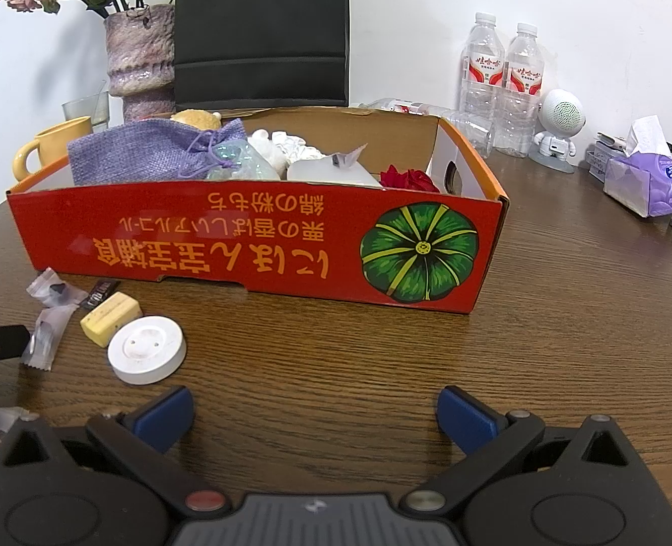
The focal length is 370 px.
What's the depth to the purple pouch @ (149, 153)? I need it in inches. 9
Which one is closer up, the yellow block @ (109, 318) or the black sachet @ (102, 292)? yellow block
Need the camera-distance difference: the black bag @ (260, 25) minus the red cardboard box @ (235, 242). I need it in inches. 9
Which of the white round disc @ (147, 350) and the spot at (249, 289) is at the front, depth-wise? white round disc @ (147, 350)
What depth would a depth sensor at the camera report for the spot at (204, 423)? I need it in inches. 6
the camera and the spot at (467, 214) more than 9.9 inches apart? Reply YES or NO. NO
Measure the spot at (166, 423) to the black sachet @ (102, 292), straight line. I need it in inches. 5
